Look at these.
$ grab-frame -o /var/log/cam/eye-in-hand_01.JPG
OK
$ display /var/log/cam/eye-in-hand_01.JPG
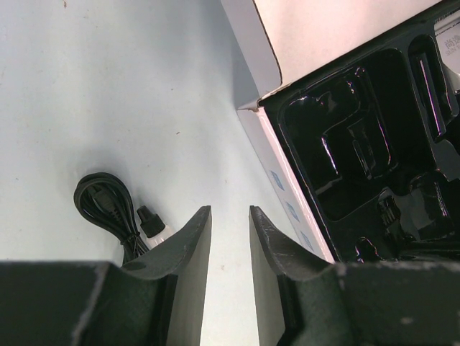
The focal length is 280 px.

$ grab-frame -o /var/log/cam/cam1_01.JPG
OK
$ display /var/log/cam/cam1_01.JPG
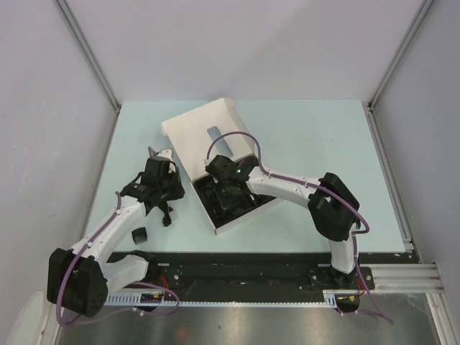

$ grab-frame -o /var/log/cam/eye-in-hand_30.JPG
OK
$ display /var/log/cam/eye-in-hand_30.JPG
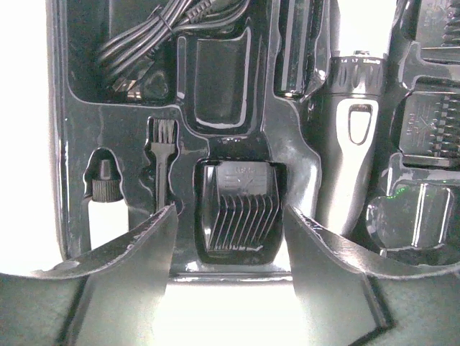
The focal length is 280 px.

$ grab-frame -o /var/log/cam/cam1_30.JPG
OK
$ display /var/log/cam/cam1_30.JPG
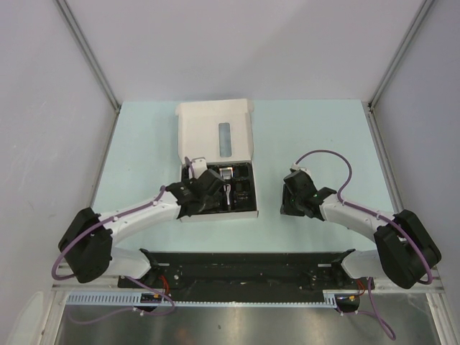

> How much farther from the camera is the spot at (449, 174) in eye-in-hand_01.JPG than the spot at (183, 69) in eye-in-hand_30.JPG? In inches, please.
2.6 inches
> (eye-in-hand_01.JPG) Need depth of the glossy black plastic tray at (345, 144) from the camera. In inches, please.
Approx. 8.4 inches
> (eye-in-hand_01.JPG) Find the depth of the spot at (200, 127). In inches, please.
Approx. 8.8 inches
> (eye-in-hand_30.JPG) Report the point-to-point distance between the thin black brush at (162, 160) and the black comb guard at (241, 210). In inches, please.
Approx. 2.0 inches
